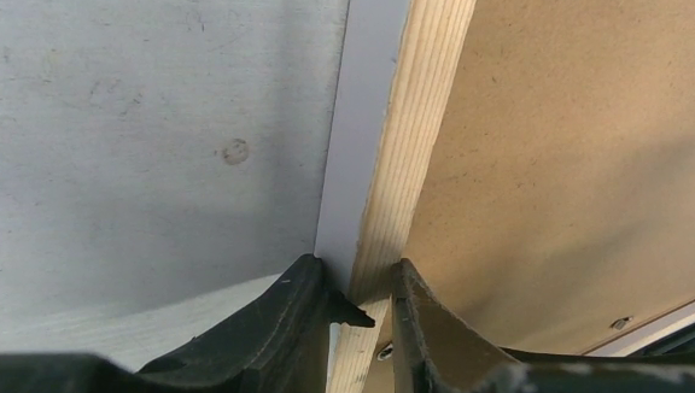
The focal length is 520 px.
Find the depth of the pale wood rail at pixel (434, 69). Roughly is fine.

105 millimeters

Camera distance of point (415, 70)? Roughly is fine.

103 millimeters

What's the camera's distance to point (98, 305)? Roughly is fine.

128 millimeters

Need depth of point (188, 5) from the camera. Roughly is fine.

94 millimeters

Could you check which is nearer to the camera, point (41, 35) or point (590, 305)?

point (41, 35)

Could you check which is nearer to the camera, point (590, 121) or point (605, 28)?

point (605, 28)

